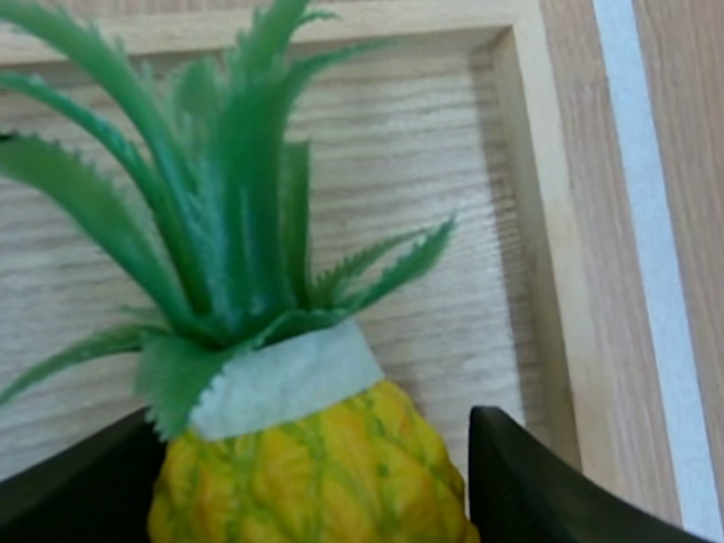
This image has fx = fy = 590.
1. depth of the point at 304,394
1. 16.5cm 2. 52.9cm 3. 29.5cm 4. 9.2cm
4. 9.2cm
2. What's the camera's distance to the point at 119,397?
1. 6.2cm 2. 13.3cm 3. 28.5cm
2. 13.3cm
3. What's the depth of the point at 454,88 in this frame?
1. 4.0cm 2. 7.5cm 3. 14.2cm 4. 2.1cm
3. 14.2cm
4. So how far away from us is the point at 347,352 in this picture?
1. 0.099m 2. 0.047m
1. 0.099m
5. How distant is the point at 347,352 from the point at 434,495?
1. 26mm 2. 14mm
1. 26mm
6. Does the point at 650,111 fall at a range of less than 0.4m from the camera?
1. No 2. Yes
2. Yes
